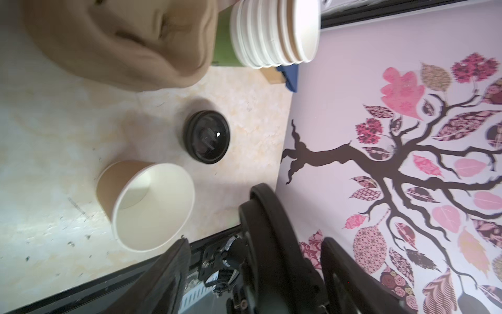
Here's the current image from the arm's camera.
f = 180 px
<question>Advance the TCP 30 cm along its approach direction: would it remain short of the black lid @ (x=206, y=132)?
[A] Yes
[B] No</question>
<answer>B</answer>
<question>How much do the fingers need to go left or right to get in line with the black lid @ (x=206, y=132)?
[A] 9 cm to the right
[B] 9 cm to the left</question>
<answer>B</answer>
